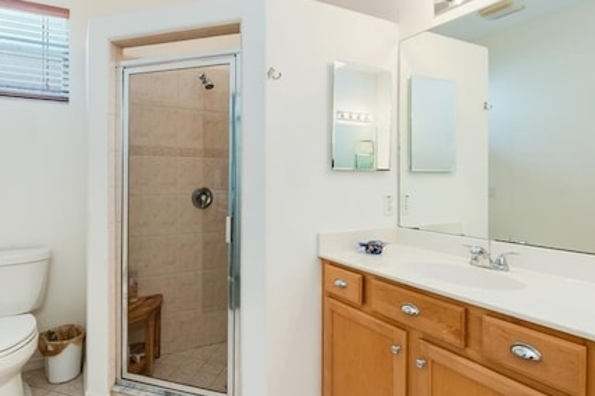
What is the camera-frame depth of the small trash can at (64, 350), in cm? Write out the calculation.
Edge pixels: (62, 324), (61, 383)
Actual size across the line of sight: about 35.2 cm
Size in pixels = sqrt((62 - 61)^2 + (383 - 324)^2) = 59 px
Focal length: about 360 px
Depth = focal length * actual size / size in pixels = 360 * 35.2 / 59 = 214.8 cm
